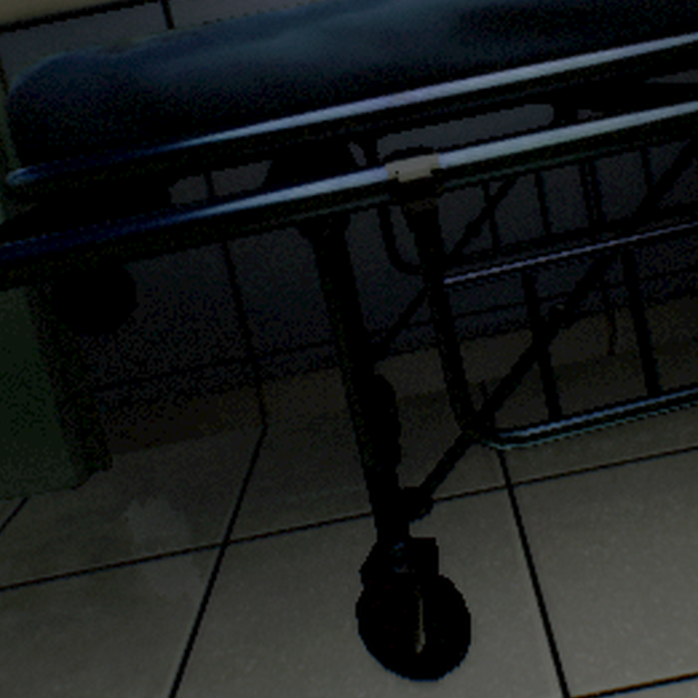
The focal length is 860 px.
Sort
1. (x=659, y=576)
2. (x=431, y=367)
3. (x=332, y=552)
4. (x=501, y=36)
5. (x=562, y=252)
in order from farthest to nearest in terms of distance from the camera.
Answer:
(x=431, y=367), (x=332, y=552), (x=659, y=576), (x=562, y=252), (x=501, y=36)

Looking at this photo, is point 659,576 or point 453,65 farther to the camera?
point 659,576

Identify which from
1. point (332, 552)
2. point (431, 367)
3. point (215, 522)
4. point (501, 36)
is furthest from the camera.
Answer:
point (431, 367)

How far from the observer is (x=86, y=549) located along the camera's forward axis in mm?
1693

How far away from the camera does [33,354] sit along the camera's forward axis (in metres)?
1.79

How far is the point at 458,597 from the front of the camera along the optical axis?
3.62 ft

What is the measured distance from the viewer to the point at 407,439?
5.87 feet

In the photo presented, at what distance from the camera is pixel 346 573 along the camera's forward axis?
141 centimetres

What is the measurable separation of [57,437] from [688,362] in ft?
4.32

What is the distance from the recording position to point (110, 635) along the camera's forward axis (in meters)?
1.42

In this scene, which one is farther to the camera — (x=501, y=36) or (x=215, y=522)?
(x=215, y=522)

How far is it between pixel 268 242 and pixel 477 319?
50 cm

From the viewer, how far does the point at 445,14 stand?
2.72ft

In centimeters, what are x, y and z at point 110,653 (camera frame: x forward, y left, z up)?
(138, 34, -42)

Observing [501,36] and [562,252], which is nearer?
[501,36]

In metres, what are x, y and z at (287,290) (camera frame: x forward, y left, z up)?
(1.95, 0.13, 0.15)

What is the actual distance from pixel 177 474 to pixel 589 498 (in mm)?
883

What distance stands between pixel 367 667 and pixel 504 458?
1.75 feet

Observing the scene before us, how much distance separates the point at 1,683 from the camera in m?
1.38

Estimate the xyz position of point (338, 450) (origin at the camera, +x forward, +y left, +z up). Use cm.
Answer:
(182, 1, -19)

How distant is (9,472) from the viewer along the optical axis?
1.89m

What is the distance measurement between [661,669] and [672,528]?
29 cm

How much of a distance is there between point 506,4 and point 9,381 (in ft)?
4.45
